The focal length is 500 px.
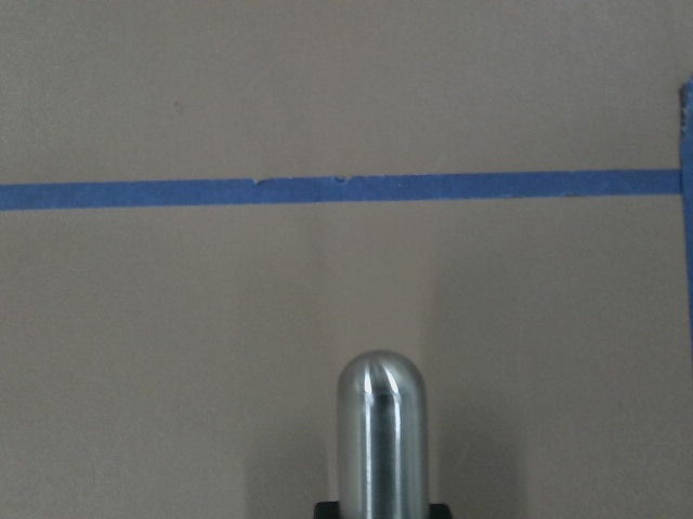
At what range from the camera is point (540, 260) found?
0.625 ft

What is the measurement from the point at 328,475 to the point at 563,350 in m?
0.099

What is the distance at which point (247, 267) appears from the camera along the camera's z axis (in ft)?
0.622

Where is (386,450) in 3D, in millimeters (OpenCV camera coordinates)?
(13, 61, 164)

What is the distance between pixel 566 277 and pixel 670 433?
0.070 metres

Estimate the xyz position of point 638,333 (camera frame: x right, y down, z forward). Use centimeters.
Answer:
(11.0, 2.7, 19.0)

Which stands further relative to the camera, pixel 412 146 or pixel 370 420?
pixel 412 146

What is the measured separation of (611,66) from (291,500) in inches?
8.06

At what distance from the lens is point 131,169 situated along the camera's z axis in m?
0.191

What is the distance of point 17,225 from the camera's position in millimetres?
190

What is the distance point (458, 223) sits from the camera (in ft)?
0.625

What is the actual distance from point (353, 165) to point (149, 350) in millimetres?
103

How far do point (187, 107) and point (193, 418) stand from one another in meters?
0.118

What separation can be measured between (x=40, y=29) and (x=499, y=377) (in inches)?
8.64

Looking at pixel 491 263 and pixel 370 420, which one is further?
pixel 491 263

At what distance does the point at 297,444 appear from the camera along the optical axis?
187 millimetres

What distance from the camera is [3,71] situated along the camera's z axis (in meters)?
0.192

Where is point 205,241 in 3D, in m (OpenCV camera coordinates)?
(-0.053, -0.008, 0.190)

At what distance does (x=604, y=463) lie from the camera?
0.616ft

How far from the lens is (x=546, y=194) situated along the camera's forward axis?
0.192m
